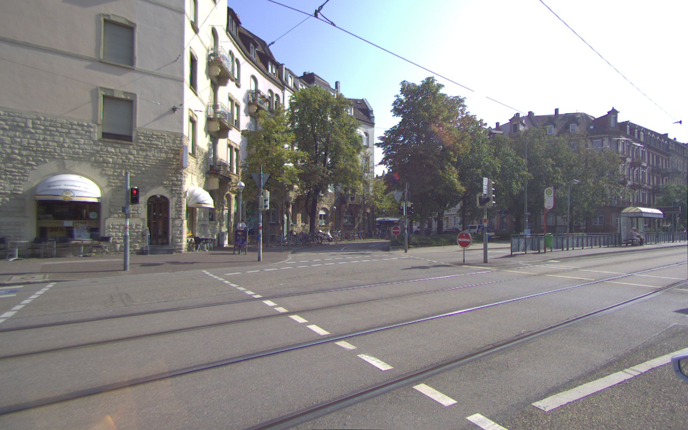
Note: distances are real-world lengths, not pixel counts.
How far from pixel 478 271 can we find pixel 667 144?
297ft

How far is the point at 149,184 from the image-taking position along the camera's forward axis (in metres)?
17.2

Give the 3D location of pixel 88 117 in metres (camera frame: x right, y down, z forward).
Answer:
(-11.58, -4.33, 15.84)

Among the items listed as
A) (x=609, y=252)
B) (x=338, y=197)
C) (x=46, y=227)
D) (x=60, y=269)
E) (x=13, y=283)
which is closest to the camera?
(x=13, y=283)

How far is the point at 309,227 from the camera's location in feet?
115

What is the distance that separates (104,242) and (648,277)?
20.4 metres

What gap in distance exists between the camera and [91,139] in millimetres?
15891

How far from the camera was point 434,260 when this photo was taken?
14.4 meters

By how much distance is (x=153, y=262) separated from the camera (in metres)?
13.4

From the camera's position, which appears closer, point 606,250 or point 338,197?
point 606,250

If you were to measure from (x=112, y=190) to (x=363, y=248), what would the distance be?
45.7 feet

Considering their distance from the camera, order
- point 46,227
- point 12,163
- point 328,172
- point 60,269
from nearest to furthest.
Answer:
point 60,269
point 12,163
point 46,227
point 328,172

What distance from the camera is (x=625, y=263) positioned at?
1352 cm

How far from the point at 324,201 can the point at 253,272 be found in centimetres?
3277

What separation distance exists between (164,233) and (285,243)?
10.1 meters

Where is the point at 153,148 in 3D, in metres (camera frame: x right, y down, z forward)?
(-9.50, -3.26, 17.34)

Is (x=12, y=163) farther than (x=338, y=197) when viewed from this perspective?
No

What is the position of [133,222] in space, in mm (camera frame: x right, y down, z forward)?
(-10130, 233, 16767)

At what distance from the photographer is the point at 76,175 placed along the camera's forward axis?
15134 millimetres

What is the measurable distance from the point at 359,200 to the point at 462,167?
56.4ft

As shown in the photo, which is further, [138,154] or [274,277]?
[138,154]

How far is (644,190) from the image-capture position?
65.2 metres

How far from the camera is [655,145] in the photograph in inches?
2752
